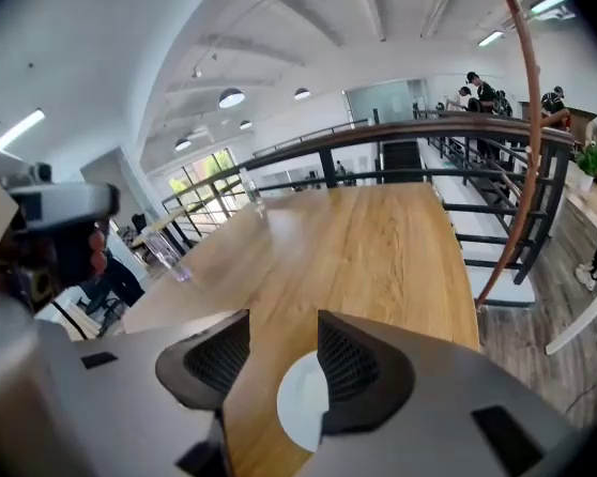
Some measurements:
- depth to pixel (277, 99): 14.9 ft
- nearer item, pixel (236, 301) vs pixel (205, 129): Pixel (236, 301)
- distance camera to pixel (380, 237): 1.3 ft
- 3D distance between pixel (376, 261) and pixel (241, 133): 22.4 ft
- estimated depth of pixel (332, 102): 14.1 ft
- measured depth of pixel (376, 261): 1.2 ft
